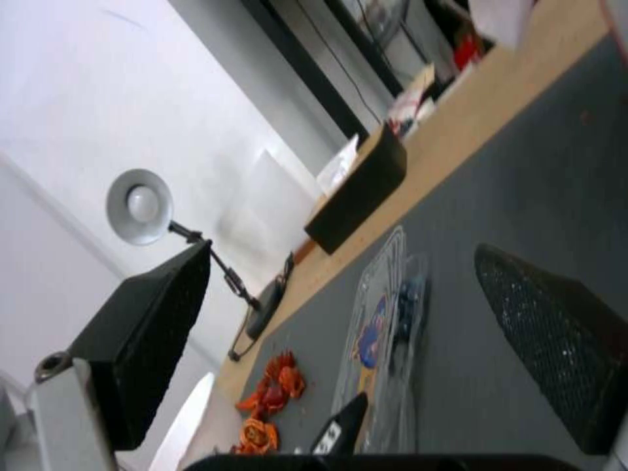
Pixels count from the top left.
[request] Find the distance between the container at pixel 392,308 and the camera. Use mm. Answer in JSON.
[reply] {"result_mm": 388}
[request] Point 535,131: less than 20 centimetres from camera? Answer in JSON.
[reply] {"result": false}
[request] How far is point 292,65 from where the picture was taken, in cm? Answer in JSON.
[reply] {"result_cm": 85.7}
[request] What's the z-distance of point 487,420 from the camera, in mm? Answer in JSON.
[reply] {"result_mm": 239}
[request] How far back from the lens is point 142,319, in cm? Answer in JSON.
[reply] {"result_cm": 7.9}
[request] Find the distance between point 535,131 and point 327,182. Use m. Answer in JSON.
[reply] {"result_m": 0.411}
